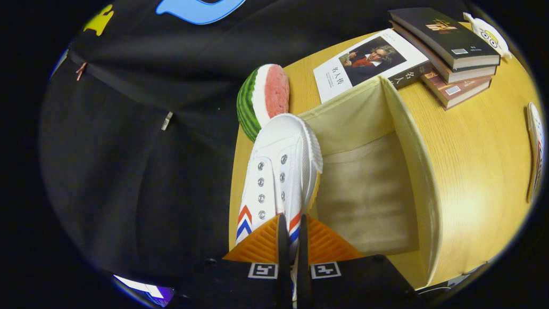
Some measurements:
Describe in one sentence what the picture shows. A wide-angle view shows a gripper with orange parts at a white shoe with red and blue stripes, next to a beige open bin, with a watermelon slice and books on a light wooden surface.
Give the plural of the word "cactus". Cacti or cactuses
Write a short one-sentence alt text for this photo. A gripper reaches toward a white shoe beside an open fabric bin, a watermelon slice and some books on a wooden table.
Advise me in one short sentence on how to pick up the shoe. Grip it firmly by the side of its upper and lift it straight up without crushing it.
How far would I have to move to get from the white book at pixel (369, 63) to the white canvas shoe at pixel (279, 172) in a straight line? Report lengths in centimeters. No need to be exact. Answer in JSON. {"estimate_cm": 35}
